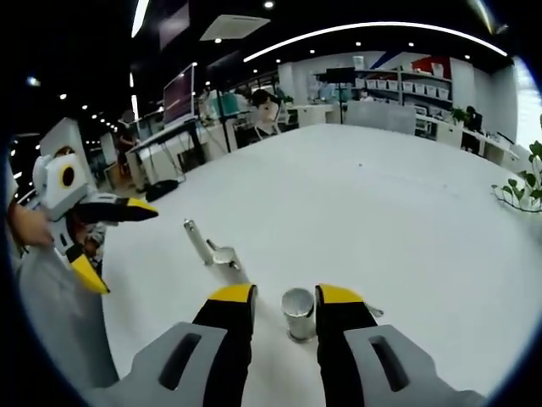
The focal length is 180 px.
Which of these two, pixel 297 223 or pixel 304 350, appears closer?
pixel 304 350

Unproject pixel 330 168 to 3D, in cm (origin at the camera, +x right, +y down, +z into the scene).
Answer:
(11.9, -9.1, 40.4)

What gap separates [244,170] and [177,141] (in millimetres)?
1738

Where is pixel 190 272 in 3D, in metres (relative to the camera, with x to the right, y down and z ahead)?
(-0.114, 0.083, 0.198)

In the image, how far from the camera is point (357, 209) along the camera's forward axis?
0.260m

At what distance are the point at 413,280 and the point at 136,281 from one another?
0.357 metres

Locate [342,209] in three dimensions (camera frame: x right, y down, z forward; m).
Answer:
(0.097, 0.003, 0.268)

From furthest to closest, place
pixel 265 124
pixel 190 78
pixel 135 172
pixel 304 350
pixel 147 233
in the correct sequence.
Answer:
pixel 135 172 > pixel 265 124 > pixel 190 78 > pixel 147 233 > pixel 304 350

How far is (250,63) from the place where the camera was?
4.360m

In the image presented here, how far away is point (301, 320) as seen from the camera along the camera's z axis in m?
0.093

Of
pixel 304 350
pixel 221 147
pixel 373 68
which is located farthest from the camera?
pixel 373 68

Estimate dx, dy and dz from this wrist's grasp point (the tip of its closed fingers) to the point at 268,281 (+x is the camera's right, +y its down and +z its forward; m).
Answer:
(-0.016, 0.017, 0.053)

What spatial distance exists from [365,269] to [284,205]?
16.7 cm

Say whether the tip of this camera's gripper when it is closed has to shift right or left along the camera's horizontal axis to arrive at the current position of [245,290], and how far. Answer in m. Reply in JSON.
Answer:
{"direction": "left", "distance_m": 0.024}

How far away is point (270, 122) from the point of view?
2208 millimetres

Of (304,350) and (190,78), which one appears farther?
(190,78)

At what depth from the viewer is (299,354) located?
11.0 cm

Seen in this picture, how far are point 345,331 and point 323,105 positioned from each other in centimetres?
400.4

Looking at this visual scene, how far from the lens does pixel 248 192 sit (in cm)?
35.5

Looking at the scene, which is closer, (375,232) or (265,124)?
(375,232)

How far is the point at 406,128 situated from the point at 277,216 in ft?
2.964

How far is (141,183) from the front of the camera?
2.894 metres

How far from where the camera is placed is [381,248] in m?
0.190

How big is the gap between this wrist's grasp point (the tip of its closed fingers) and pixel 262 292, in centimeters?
5.5

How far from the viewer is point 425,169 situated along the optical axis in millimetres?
352

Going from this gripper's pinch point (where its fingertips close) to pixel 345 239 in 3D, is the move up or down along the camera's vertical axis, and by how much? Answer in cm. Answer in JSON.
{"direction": "up", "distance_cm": 2.1}

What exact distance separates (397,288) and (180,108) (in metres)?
0.883
